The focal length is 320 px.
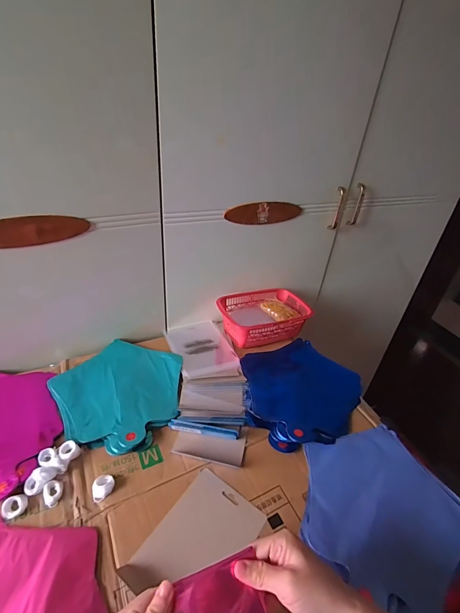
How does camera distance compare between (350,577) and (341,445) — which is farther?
(341,445)

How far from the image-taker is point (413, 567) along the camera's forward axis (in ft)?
1.371

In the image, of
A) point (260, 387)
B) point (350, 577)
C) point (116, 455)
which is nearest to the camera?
point (350, 577)

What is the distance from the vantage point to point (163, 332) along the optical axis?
78.0 cm

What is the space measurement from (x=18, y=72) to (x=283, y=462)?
32.70 inches

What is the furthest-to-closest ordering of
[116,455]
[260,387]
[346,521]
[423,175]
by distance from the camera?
[423,175], [260,387], [116,455], [346,521]

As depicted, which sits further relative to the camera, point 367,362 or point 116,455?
point 367,362

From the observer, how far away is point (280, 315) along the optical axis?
0.776m

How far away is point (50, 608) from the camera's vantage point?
34.7cm

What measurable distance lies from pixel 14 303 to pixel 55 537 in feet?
1.340

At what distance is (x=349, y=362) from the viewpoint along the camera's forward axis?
1.505 metres

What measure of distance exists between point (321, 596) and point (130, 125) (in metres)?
0.807

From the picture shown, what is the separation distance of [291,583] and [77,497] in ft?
1.039

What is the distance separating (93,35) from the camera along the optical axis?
0.590 meters

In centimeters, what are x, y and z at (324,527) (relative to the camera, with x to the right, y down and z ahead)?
(13.3, 31.1, 44.5)

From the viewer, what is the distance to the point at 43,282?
0.627 meters

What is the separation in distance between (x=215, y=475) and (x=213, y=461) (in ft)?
0.069

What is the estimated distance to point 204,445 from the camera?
0.515 metres

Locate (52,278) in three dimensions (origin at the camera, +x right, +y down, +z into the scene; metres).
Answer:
(-0.355, -0.056, 0.635)

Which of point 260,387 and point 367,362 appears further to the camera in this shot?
point 367,362

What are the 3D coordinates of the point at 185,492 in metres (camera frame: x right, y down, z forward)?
(-0.067, 0.276, 0.471)

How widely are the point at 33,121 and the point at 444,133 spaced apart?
44.01 inches

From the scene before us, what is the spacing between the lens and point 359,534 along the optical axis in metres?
0.441
